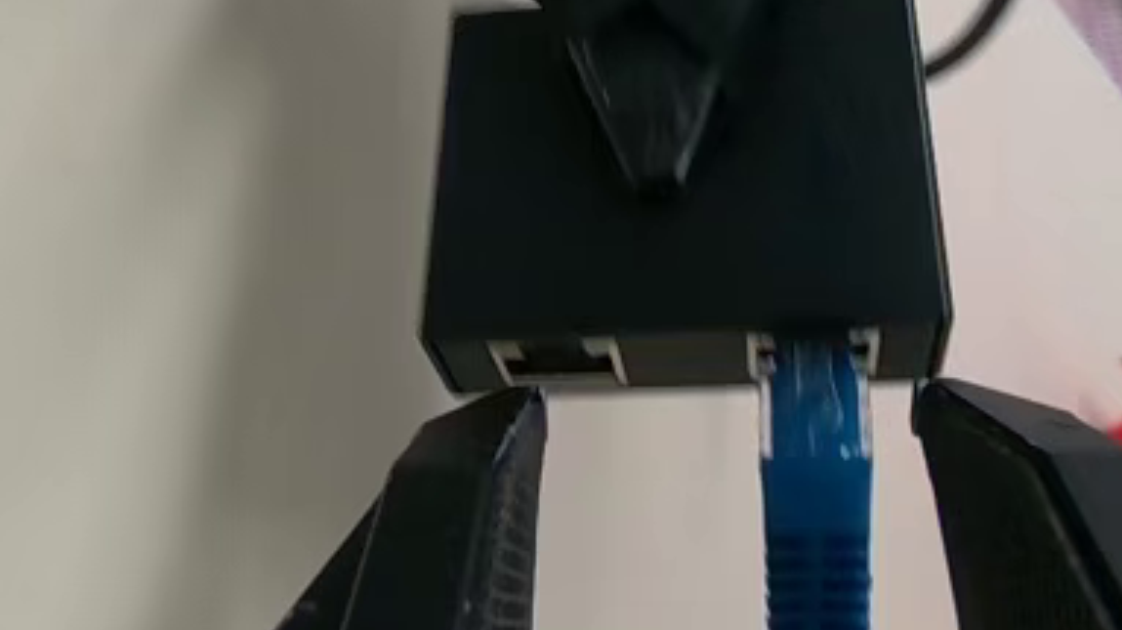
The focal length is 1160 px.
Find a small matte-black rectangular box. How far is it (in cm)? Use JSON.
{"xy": [569, 279], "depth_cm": 11.7}
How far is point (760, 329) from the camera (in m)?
0.11
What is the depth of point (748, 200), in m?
0.12
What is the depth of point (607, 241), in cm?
11.9
